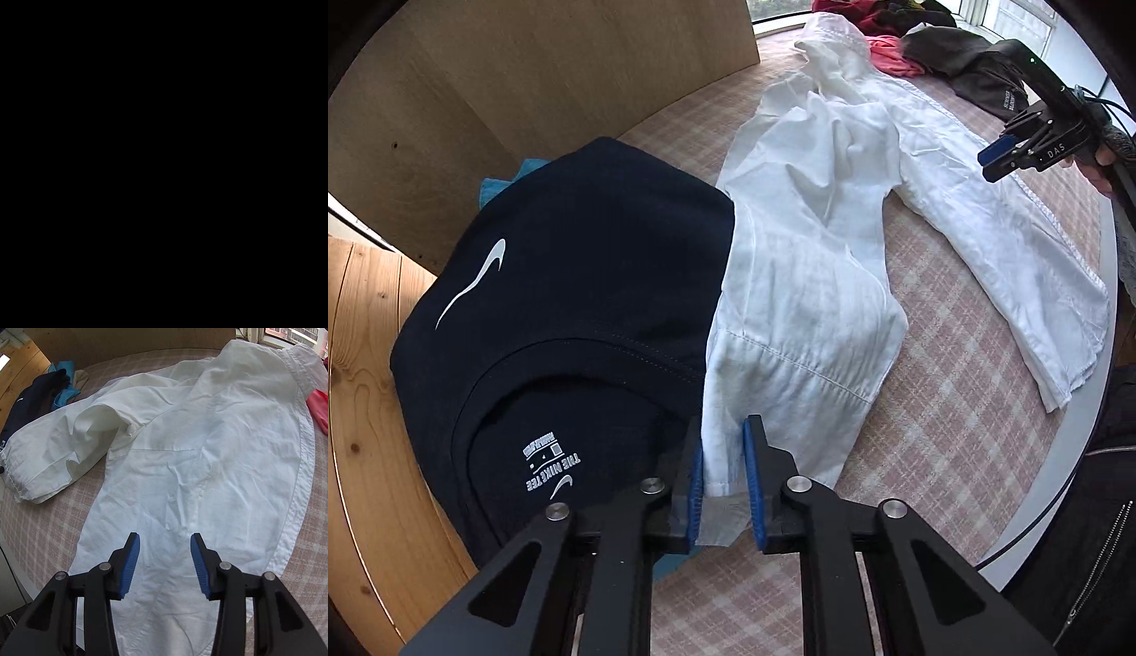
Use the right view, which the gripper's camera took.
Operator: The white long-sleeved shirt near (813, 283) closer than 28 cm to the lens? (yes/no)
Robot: Yes.
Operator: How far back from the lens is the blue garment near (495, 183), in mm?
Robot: 192
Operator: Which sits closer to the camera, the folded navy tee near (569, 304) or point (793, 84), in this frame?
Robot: folded navy tee near (569, 304)
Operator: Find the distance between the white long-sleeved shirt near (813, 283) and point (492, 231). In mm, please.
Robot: 209
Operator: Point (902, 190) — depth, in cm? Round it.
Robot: 22
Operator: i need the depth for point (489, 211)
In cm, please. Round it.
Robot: 17
